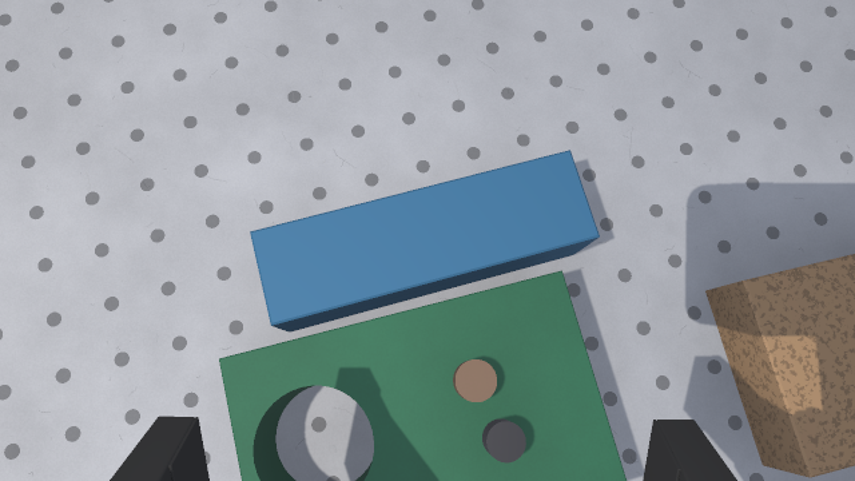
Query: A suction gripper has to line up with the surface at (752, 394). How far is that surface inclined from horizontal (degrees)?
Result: 90 deg
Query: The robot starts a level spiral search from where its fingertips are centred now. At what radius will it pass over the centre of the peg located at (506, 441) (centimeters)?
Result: 3 centimetres
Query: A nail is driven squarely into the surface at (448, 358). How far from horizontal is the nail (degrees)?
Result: 90 deg
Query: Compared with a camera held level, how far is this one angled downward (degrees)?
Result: 78 deg
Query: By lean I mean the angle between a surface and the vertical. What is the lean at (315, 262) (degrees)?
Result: 90 deg
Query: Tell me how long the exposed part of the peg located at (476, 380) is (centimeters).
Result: 1 centimetre
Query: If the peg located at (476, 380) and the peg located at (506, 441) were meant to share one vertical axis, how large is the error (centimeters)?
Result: 2 centimetres
